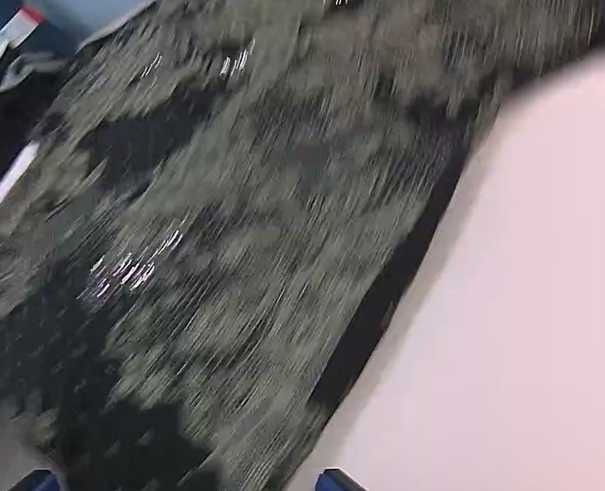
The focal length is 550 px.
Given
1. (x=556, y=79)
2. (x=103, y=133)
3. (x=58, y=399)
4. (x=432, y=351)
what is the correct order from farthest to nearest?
(x=103, y=133), (x=58, y=399), (x=556, y=79), (x=432, y=351)

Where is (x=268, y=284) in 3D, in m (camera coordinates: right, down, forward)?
(-0.014, 0.016, 0.230)

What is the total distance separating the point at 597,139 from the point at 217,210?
184mm

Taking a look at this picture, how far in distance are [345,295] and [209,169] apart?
144mm

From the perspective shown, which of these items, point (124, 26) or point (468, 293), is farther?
point (124, 26)

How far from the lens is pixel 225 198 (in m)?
0.29

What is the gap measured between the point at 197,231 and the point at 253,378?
104 mm

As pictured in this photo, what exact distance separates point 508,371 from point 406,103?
0.14 meters

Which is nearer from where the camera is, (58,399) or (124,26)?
(58,399)

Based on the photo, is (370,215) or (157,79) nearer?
(370,215)

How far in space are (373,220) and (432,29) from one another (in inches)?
5.11

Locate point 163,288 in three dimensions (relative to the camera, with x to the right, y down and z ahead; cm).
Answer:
(-6.8, 2.1, 26.8)

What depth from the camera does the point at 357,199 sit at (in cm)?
23.2

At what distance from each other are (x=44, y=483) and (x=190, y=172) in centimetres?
24.2

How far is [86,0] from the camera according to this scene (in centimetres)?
75.1

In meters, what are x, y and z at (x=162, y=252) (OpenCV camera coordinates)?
(-0.073, 0.003, 0.288)

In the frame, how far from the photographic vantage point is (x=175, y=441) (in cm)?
20.1

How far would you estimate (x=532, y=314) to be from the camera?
0.16 m

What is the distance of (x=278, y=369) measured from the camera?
7.78 inches

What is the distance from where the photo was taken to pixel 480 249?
0.18m

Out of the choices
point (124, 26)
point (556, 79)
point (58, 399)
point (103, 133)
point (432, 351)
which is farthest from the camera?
point (124, 26)

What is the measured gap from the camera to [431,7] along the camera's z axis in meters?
0.29

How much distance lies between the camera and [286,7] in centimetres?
40.2
